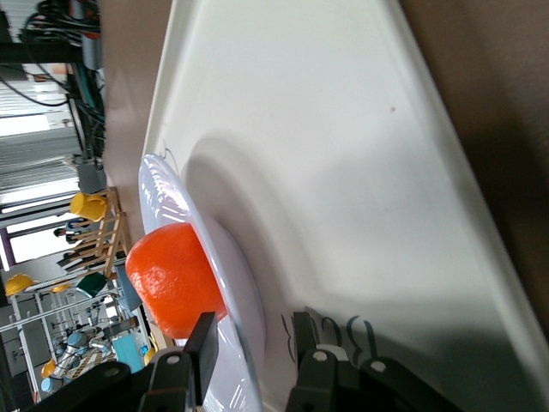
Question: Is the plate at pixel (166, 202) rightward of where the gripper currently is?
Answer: Nope

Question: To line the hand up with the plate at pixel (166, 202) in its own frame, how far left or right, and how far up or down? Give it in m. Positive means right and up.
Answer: -0.065, 0.055

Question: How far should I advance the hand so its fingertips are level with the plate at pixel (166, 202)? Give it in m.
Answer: 0.076

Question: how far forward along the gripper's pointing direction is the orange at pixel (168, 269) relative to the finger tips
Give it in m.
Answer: 0.019

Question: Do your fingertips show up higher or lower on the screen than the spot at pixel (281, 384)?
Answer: Higher

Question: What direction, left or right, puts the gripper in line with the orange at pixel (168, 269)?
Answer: left

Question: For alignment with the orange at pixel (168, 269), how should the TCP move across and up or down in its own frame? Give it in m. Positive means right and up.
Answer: -0.048, 0.024

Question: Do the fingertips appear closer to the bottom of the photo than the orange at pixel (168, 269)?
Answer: Yep

